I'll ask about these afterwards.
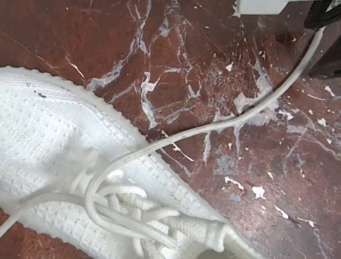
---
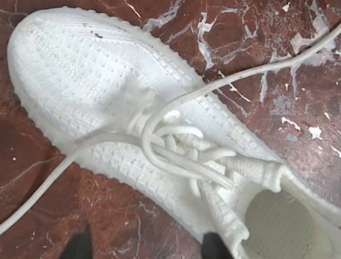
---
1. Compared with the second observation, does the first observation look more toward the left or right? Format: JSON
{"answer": "right"}
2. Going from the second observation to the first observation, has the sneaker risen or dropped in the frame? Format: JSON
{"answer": "dropped"}
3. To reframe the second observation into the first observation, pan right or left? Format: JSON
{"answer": "right"}
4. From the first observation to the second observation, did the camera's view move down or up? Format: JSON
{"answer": "down"}
